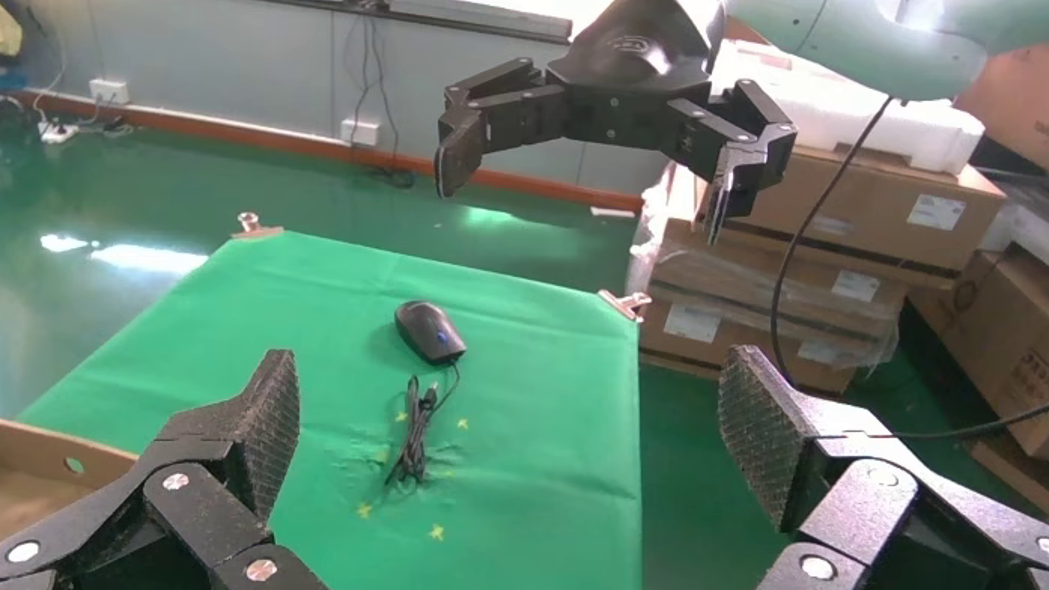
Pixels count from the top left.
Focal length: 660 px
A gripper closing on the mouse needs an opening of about 6.0 cm.
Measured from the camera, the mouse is 76.1 cm away.
